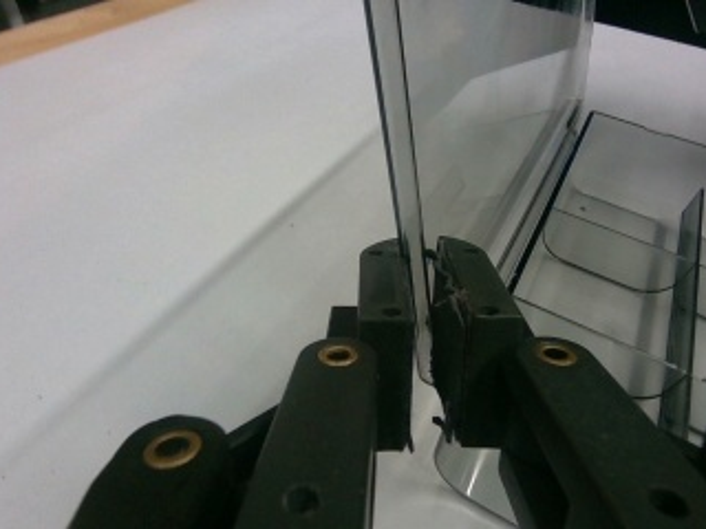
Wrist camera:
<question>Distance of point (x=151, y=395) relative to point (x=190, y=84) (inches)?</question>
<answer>8.7 in</answer>
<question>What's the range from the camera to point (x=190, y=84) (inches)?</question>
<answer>12.2 in</answer>
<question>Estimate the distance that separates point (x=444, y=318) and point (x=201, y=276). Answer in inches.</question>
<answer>5.3 in</answer>
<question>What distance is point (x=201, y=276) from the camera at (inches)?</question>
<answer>7.8 in</answer>
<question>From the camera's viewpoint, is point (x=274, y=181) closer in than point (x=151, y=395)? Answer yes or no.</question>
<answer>no</answer>
